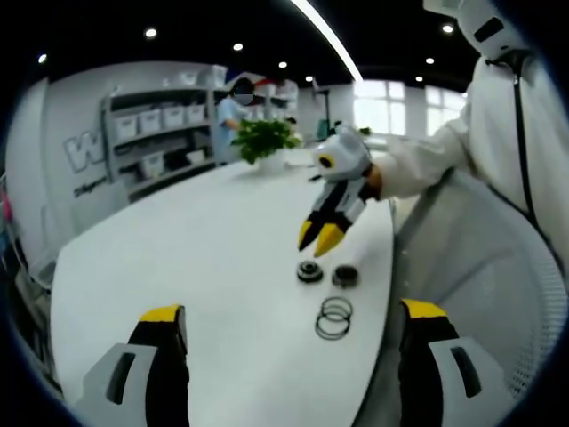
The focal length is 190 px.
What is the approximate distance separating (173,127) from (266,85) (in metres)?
2.187

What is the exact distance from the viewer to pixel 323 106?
4421 mm

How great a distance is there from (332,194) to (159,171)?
2378 mm

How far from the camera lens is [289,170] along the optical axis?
102.3 centimetres

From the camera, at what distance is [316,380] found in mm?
146

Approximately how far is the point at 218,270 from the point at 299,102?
5.580 metres

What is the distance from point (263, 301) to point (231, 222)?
287 millimetres

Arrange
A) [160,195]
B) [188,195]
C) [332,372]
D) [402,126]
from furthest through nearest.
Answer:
[402,126] → [160,195] → [188,195] → [332,372]

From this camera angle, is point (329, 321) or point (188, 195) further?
point (188, 195)

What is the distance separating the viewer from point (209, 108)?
2084mm

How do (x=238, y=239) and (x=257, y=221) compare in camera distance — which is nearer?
(x=238, y=239)

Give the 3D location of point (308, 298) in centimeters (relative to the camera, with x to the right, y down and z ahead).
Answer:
(2.9, 11.7, 25.9)

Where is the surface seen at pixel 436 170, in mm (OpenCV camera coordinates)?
(285, -92, 275)

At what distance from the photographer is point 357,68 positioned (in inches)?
129.96

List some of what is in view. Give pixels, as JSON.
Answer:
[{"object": "strip light", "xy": [332, 37]}]

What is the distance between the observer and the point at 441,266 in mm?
201

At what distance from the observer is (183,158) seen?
7.459 ft

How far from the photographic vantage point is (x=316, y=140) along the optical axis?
207.0cm
